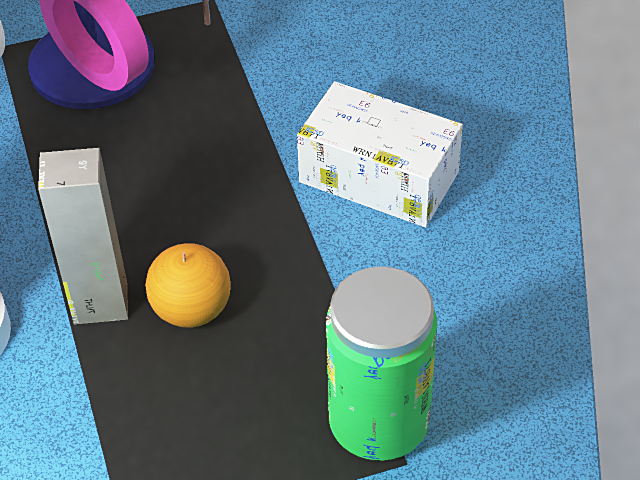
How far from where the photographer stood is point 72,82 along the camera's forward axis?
1.357 meters

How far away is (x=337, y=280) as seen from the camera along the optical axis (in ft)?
3.979

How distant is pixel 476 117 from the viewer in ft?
4.386

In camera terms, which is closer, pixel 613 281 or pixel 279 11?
pixel 279 11

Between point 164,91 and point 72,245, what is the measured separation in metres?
0.304

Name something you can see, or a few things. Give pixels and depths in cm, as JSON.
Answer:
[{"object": "box", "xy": [379, 153], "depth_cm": 122.0}]

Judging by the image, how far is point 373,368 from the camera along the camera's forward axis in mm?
992

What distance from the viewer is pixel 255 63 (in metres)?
1.391

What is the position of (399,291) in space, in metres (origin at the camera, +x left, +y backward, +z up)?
(-0.058, -1.008, -0.037)

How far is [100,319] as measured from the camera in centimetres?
118.4

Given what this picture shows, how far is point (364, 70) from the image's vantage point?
138.2 cm

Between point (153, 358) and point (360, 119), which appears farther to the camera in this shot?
point (360, 119)

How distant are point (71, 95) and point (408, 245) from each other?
14.46 inches

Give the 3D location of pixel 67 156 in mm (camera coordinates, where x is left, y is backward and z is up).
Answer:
(195, -1073, 64)

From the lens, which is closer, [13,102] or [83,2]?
[83,2]

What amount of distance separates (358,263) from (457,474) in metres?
0.225

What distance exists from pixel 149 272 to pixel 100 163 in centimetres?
12.2

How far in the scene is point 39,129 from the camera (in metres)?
1.337
